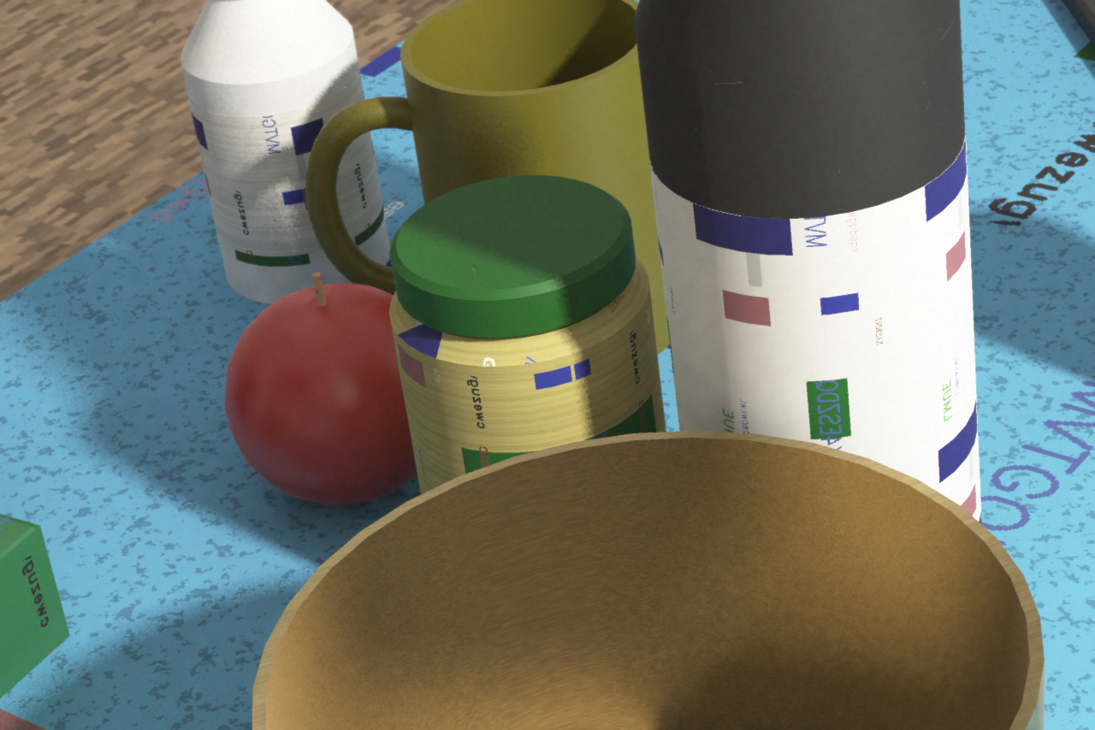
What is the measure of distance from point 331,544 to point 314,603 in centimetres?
17.9

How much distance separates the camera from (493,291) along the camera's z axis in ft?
2.23

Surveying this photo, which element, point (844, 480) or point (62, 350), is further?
point (62, 350)

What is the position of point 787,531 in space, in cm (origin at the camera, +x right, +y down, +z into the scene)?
(5.8, 4.0, 65.1)

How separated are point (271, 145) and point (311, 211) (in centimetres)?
4.4

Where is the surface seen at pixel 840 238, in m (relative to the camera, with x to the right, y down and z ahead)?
(0.068, -0.029, 0.620)

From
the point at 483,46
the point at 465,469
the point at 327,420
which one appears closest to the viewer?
the point at 465,469

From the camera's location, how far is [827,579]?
0.65 m

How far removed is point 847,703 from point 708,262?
11.9 cm

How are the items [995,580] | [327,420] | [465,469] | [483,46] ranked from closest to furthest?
[995,580]
[465,469]
[327,420]
[483,46]

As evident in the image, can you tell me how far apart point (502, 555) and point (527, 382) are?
0.05 meters

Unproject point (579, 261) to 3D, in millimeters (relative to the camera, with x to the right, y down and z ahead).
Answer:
(8, -26, 685)

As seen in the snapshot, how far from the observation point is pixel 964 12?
1042 millimetres

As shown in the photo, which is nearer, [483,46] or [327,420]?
[327,420]

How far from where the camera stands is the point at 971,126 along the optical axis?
96.2 centimetres

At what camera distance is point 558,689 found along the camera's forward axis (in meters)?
0.68

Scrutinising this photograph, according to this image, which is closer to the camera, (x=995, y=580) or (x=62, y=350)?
(x=995, y=580)

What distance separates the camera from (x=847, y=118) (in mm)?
604

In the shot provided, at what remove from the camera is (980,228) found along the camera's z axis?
901mm

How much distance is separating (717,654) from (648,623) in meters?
0.02

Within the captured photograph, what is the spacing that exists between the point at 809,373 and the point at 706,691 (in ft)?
0.31

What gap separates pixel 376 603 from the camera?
63.5 centimetres

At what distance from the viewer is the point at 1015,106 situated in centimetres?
97.2
